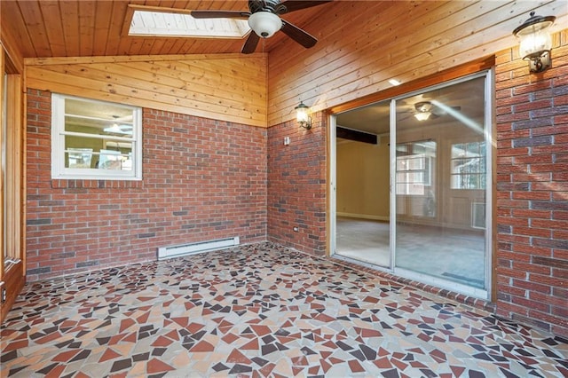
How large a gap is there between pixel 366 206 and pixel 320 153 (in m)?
5.89

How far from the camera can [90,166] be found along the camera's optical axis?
3504 millimetres

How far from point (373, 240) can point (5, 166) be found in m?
5.60

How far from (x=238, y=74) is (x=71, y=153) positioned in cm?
294

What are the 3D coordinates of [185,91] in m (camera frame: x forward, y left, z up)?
(4.21, 1.63, 1.60)

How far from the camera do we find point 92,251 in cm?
345

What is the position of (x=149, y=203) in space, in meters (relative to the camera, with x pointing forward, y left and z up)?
(3.91, 2.06, -0.22)

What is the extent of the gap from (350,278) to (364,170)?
6935mm

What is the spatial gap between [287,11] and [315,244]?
10.3 feet

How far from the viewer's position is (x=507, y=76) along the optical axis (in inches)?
89.1

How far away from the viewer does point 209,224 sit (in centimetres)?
451

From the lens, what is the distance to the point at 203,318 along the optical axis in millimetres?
2221

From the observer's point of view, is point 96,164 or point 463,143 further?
point 96,164

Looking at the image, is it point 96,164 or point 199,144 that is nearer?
point 96,164

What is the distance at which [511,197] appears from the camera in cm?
223

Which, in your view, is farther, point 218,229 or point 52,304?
point 218,229

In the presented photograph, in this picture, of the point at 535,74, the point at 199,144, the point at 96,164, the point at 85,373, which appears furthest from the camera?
the point at 199,144

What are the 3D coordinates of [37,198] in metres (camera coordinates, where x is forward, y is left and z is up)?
(3.11, 3.00, -0.11)

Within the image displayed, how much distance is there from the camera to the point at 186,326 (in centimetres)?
211

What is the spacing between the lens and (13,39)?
261cm

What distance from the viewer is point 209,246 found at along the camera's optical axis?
14.6 feet

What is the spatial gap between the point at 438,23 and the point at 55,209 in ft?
16.4

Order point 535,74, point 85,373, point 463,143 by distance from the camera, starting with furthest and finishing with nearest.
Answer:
point 463,143 > point 535,74 > point 85,373
